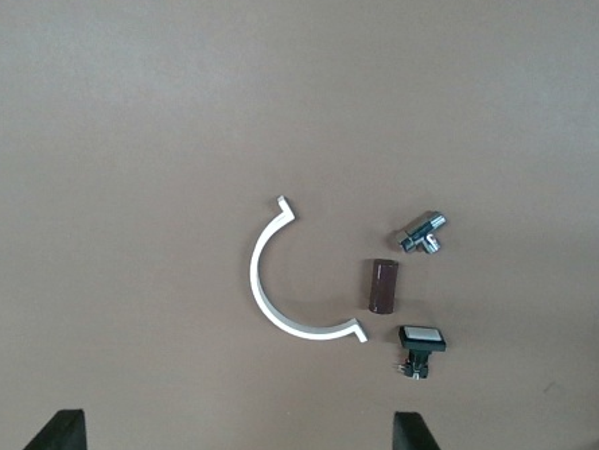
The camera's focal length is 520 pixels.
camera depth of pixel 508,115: 60.6 centimetres.
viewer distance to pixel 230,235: 63.0 centimetres.
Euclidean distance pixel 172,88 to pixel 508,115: 38.3 centimetres.
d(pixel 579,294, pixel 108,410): 61.5 centimetres.
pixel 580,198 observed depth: 62.3 centimetres.
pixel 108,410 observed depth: 67.2 centimetres.
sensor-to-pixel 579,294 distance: 64.3 centimetres.
